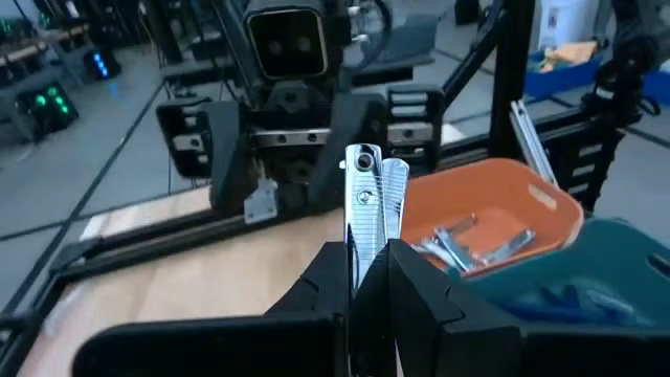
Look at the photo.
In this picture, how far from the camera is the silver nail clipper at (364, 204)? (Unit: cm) ~10.7 cm
